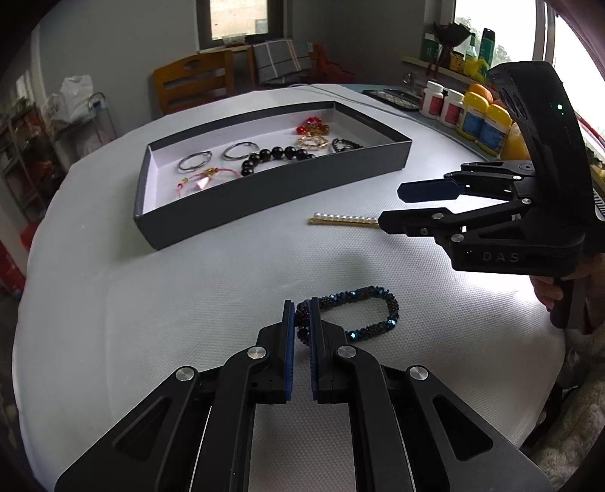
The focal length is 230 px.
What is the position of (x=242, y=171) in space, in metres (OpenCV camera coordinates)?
(-0.062, -0.082, 0.228)

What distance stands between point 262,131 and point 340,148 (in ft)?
0.394

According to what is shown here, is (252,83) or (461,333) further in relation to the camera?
(252,83)

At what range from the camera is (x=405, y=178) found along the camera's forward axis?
252mm

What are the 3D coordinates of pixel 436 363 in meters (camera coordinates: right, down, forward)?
(0.088, 0.074, 0.122)

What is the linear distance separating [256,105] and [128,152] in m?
0.289

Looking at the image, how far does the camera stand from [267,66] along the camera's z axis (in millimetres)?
897

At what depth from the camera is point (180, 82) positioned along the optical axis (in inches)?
33.04

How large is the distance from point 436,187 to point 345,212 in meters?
0.086

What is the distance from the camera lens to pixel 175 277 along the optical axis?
163mm

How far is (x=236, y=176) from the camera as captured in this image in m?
0.242

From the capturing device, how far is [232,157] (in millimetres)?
272

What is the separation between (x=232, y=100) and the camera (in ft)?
1.571

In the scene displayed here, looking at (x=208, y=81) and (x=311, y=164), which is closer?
(x=311, y=164)

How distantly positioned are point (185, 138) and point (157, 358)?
0.272m

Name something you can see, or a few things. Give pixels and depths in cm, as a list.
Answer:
- round counter [189, 303]: 15.0 cm
- hair clip [342, 220]: 19.8 cm

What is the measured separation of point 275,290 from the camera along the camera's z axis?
15.9 centimetres

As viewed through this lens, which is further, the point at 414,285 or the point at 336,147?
the point at 336,147
